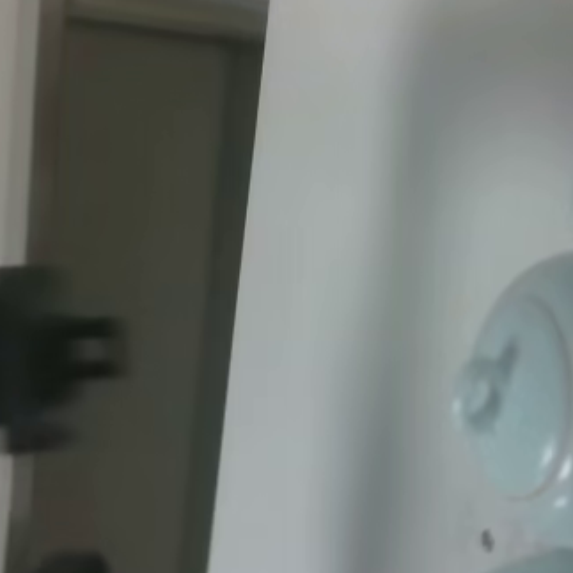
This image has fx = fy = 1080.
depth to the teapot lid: 9 inches
